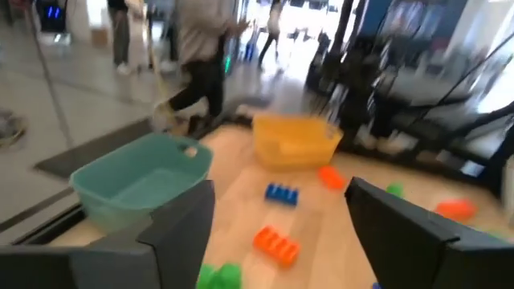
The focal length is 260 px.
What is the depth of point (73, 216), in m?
0.381
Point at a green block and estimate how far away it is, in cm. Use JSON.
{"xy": [395, 185], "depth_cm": 54.1}
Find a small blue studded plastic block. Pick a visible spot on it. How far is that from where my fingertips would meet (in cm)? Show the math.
Where the fingertips would meet: pixel (283, 192), depth ≈ 11.0 cm
Small blue studded plastic block: pixel (281, 193), depth ≈ 49.8 cm
Ahead = object depth − fingertip depth = 49.8 − 11.0 = 38.8 cm
Right of the fingertips ≈ 3.2 cm
Down from the fingertips ≈ 7.0 cm
Distance = √(ahead² + right² + down²) = √(38.8² + 3.2² + 7.0²) = 39.6 cm
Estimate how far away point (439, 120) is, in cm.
81.6
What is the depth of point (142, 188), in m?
0.472
